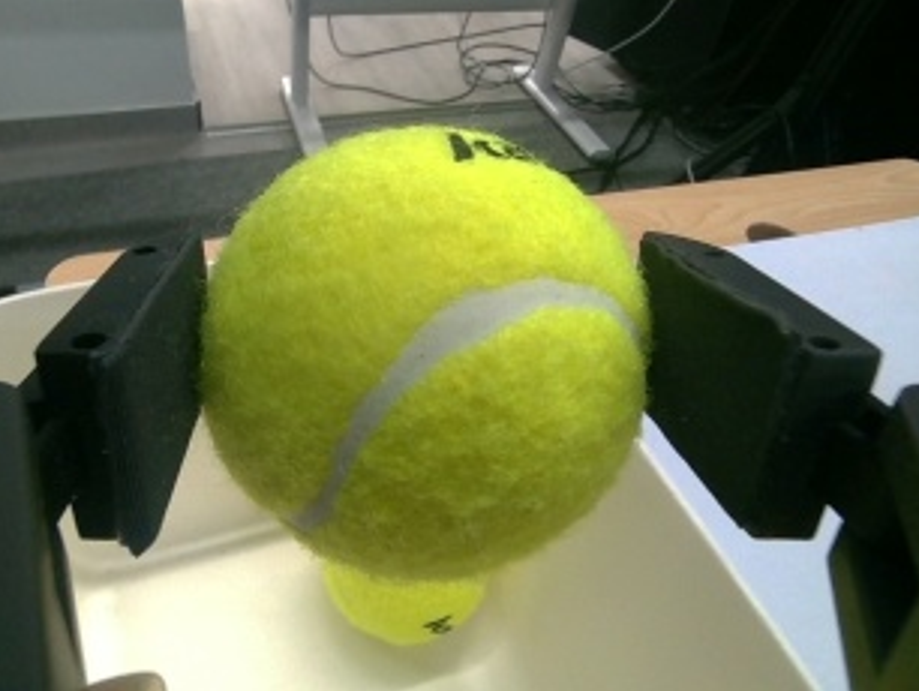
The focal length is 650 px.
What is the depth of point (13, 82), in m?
1.44
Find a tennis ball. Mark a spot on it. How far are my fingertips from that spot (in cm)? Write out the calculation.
Where the fingertips would meet: at (406, 305), depth ≈ 10.8 cm
Tennis ball: at (424, 322), depth ≈ 6.6 cm
Ahead = object depth − fingertip depth = 6.6 − 10.8 = -4.2 cm
Right of the fingertips ≈ 0.0 cm
Down from the fingertips ≈ 0.4 cm
Straight-line distance = √(ahead² + right² + down²) = √((-4.2)² + 0.0² + 0.4²) = 4.2 cm
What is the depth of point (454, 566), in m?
0.08
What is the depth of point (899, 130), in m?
1.32
